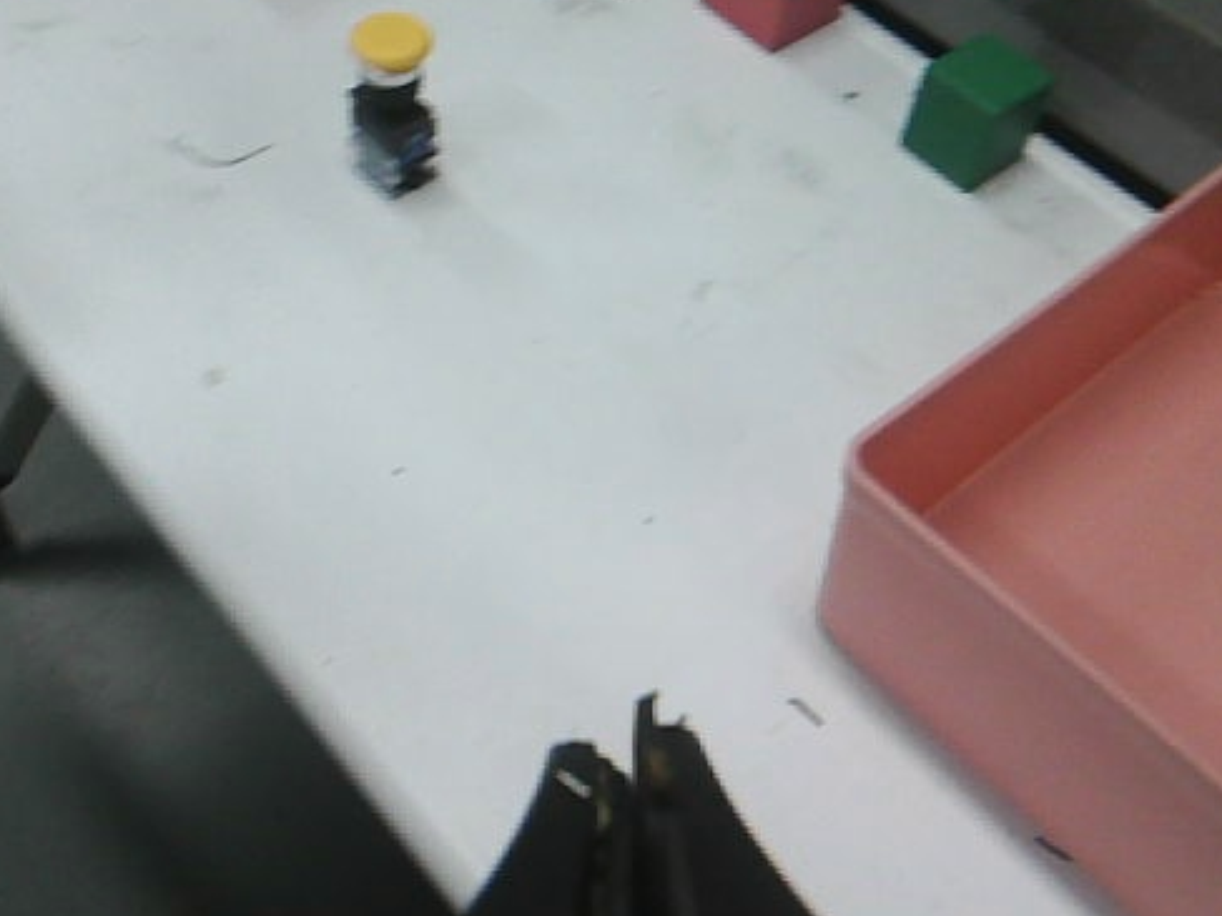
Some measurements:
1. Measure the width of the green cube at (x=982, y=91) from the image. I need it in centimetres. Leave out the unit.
6.2
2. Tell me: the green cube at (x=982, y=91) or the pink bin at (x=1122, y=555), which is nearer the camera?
pink bin
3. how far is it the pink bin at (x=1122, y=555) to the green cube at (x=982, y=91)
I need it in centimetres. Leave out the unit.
24.0
